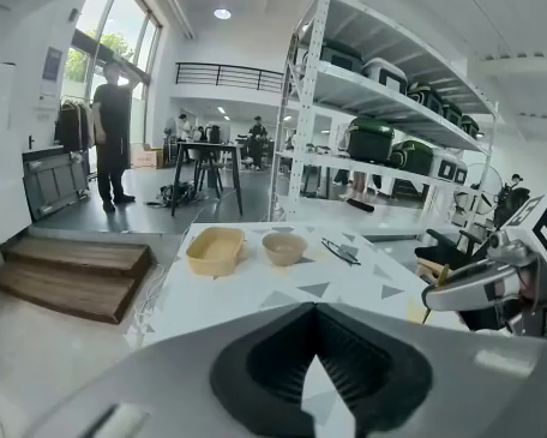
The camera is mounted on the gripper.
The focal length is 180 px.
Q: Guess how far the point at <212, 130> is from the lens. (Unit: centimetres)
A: around 201.8 cm
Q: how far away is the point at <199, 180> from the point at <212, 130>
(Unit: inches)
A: around 38.5 in
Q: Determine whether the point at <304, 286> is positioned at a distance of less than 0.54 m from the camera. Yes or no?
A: yes
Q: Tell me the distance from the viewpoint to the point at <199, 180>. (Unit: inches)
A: around 109.6 in
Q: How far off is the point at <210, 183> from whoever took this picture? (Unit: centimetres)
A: around 293.6 cm
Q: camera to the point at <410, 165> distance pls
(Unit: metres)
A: around 0.972 m
